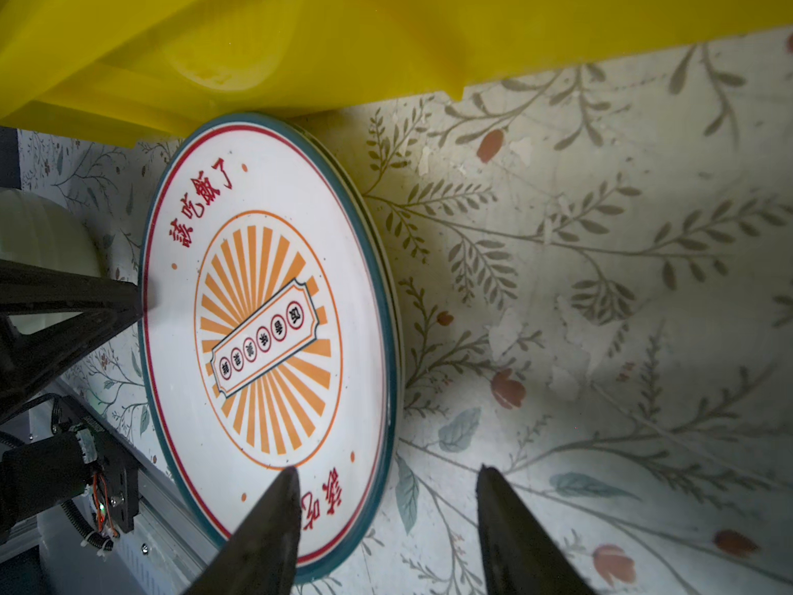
Are the gripper and the top plate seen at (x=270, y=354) aligned to within 2 in? (yes/no) No.
If the hand keeps moving straight where it points, how far until the fingertips are level with the top plate? Along where the gripper points, the separation between its tips and the top plate is 3.2 in.
